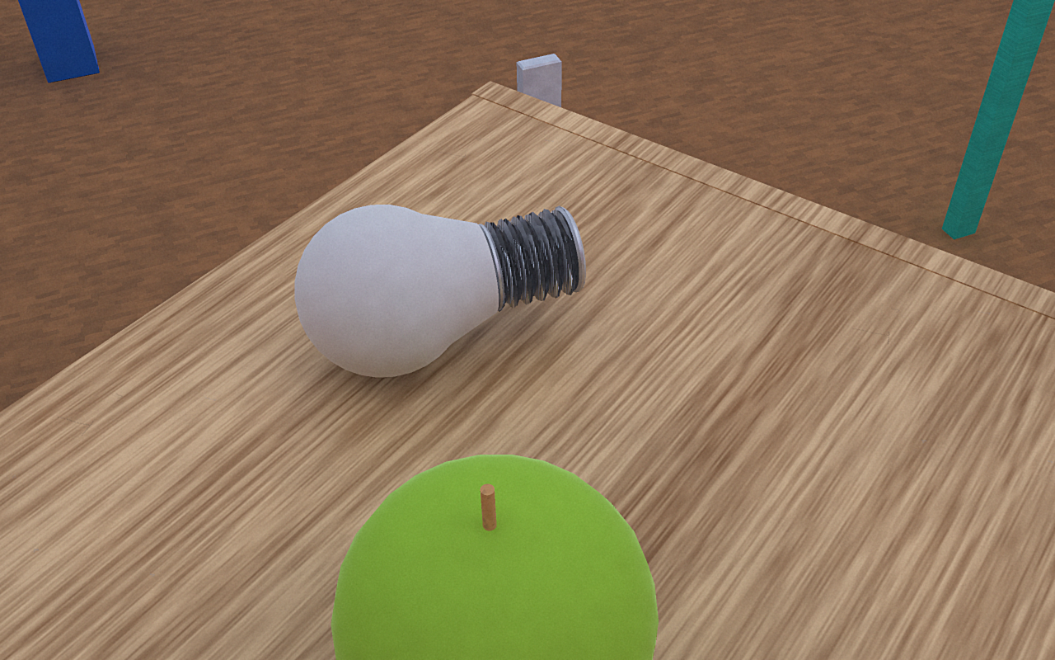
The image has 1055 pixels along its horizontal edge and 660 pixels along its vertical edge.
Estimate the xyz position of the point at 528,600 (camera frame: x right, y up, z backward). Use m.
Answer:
(0.000, -0.046, -0.182)

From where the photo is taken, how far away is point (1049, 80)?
3.27 m

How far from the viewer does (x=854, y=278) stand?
329 millimetres

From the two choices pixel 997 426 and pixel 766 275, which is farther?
pixel 766 275

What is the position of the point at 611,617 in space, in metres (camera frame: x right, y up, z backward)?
(0.015, -0.051, -0.187)

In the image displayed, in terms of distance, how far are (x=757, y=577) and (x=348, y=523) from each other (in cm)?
10.0

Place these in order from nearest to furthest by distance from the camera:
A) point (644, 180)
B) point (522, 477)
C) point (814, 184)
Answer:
point (522, 477) < point (644, 180) < point (814, 184)

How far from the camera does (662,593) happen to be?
247mm

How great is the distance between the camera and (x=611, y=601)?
18.8 centimetres

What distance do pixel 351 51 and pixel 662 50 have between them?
1018 millimetres

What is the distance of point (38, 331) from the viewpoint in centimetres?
250.1

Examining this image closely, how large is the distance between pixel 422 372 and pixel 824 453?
11.3cm

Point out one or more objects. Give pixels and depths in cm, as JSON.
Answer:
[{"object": "bulb", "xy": [424, 281], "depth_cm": 27.2}]

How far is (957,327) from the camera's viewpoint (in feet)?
1.02

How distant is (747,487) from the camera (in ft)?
0.89

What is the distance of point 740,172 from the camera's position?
293.3cm

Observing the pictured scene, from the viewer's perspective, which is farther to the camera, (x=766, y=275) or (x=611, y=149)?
(x=611, y=149)

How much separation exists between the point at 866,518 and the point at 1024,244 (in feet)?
8.87
